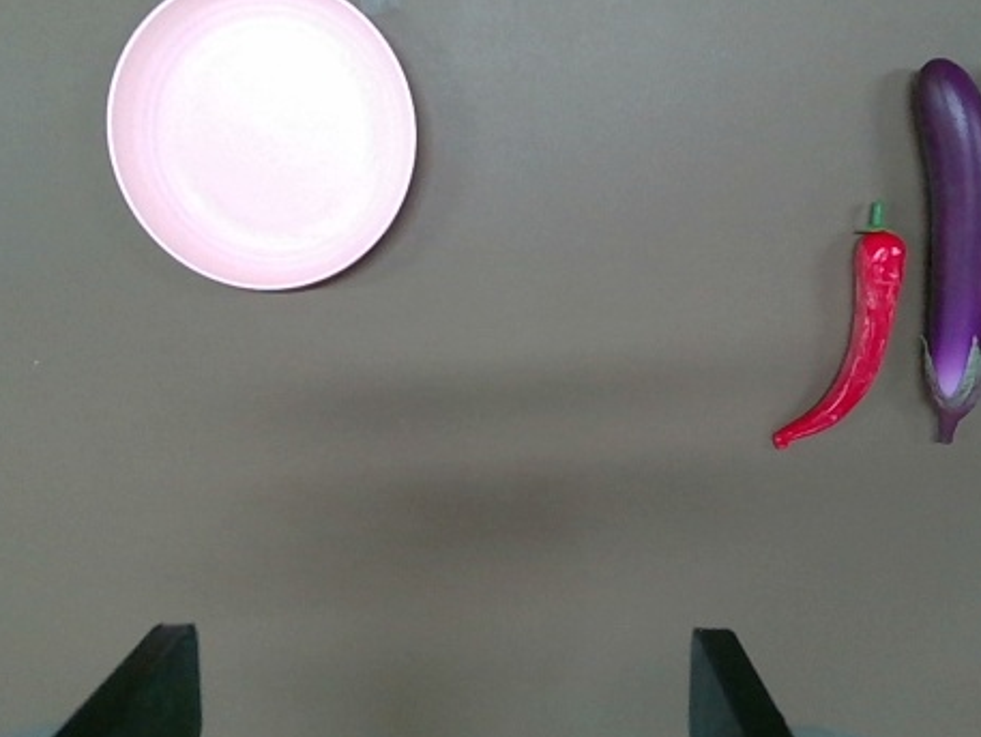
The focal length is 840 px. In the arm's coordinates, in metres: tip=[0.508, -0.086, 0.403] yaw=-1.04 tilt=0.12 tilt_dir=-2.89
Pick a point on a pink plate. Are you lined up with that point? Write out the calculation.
Pink plate: pixel (262, 132)
Where the gripper would land: (505, 299)
Offset right in the image ≈ -0.156 m
Offset up in the image ≈ 0.114 m
Image right, in the arm's axes = (cos(yaw), sin(yaw)) = (cos(-1.04), sin(-1.04)) = (0.506, -0.862)
Image up, in the arm's axes = (-sin(yaw), cos(yaw)) = (0.862, 0.506)
Move = offset right × image right + offset up × image up = -0.156 × (0.506, -0.862) + 0.114 × (0.862, 0.506) = (0.019, 0.192) m
New position = tip + move = (0.508, -0.086) + (0.019, 0.192) = (0.527, 0.106) m
Distance to move = √(0.019² + 0.192²) = 0.193 m
Lined up (within 0.02 m)? 0.193 ≥ 0.02, so no
